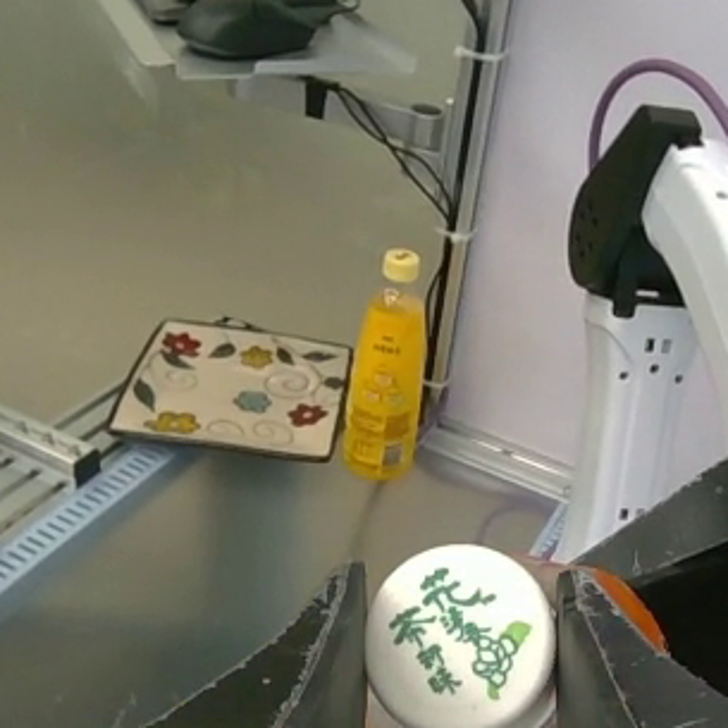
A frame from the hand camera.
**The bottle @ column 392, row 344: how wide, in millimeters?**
The physical width of the bottle @ column 392, row 344 comes out to 65 mm.

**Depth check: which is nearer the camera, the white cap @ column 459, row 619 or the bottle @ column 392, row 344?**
Of the white cap @ column 459, row 619 and the bottle @ column 392, row 344, the shallower in depth is the white cap.

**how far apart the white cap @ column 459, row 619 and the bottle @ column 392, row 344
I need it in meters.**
The distance of the white cap @ column 459, row 619 from the bottle @ column 392, row 344 is about 0.705 m.

